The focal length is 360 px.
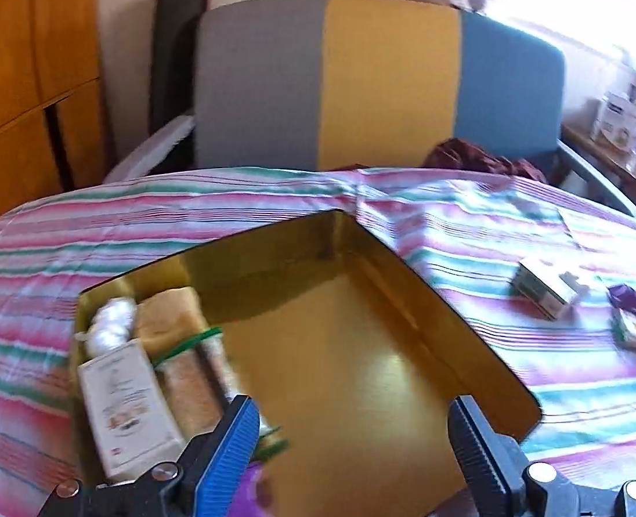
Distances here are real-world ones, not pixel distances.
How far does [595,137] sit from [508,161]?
726mm

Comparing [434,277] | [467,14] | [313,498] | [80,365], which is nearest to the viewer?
[313,498]

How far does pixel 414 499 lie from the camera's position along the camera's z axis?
185mm

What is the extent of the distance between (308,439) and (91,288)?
0.231 meters

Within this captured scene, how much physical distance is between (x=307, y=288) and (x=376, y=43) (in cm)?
82.8

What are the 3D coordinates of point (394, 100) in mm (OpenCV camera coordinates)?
(202, -446, 913)

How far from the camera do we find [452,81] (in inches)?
34.40

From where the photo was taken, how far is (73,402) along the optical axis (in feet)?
0.611

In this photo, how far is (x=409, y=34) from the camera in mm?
836

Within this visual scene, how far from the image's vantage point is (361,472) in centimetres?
20.2

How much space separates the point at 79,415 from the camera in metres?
0.184

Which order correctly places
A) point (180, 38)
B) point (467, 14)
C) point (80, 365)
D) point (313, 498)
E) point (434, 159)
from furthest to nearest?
point (180, 38) > point (467, 14) > point (434, 159) > point (80, 365) > point (313, 498)

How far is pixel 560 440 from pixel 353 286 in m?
0.234

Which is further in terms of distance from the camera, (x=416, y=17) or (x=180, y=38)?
(x=180, y=38)

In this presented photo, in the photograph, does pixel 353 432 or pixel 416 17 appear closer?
pixel 353 432

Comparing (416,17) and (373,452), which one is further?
(416,17)

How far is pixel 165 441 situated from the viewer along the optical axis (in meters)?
0.170

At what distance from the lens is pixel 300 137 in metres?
0.979

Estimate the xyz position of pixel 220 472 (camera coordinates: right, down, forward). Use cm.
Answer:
(-2.7, 5.4, 7.8)

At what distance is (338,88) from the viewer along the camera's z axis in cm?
91.1

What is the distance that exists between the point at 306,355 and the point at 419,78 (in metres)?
0.885

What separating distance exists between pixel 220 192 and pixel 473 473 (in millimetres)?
493

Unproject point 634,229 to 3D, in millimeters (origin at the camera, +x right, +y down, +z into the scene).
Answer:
(644, -88, 520)
